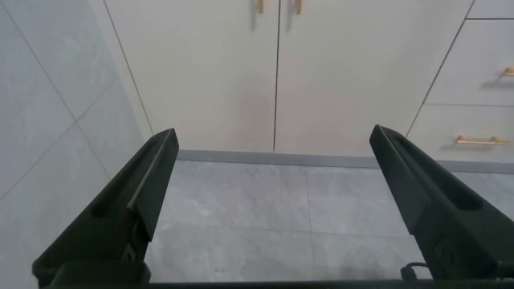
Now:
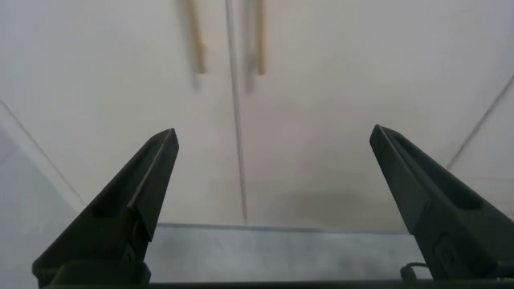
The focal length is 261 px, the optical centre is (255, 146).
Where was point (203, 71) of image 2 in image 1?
[261, 10]
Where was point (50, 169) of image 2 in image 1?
[135, 95]
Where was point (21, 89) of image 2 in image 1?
[136, 25]
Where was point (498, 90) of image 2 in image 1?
[450, 28]
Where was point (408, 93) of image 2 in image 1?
[392, 30]
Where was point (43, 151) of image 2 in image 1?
[135, 78]
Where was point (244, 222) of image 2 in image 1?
[271, 148]
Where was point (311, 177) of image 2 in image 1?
[325, 102]
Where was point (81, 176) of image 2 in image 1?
[156, 101]
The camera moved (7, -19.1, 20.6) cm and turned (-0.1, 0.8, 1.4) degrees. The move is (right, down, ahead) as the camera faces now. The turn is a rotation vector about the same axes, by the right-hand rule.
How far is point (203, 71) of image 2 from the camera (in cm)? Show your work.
In image 1: (261, 10)
Lens distortion: small
Corrected for the turn = (261, 10) rotated by (0.1, -0.8, -1.4) degrees = (254, 9)
Shift in y = 9 − 71 = -62 px
Pixels from centre = 9 − 146 = -137 px
Depth = (focal length × move down − pixels from centre × move ahead) ÷ shift = (261 × (-19.1) − (-137) × 20.6) ÷ (-62) = (-4985.1 − (-2822.2)) ÷ (-62) = -2162.9 ÷ (-62) = 34.9 cm
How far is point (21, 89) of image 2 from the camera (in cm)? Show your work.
In image 1: (136, 25)
Lens distortion: small
Corrected for the turn = (136, 25) rotated by (0.1, -0.8, -1.4) degrees = (129, 27)
Shift in x = 129 − 21 = 108 px
Pixels from centre = 129 − 255 = -126 px
Depth = (focal length × move right − pixels from centre × move ahead) ÷ shift = (261 × 7 − (-126) × 20.6) ÷ 108 = (1827 − (-2595.6)) ÷ 108 = 4422.6 ÷ 108 = 41.0 cm
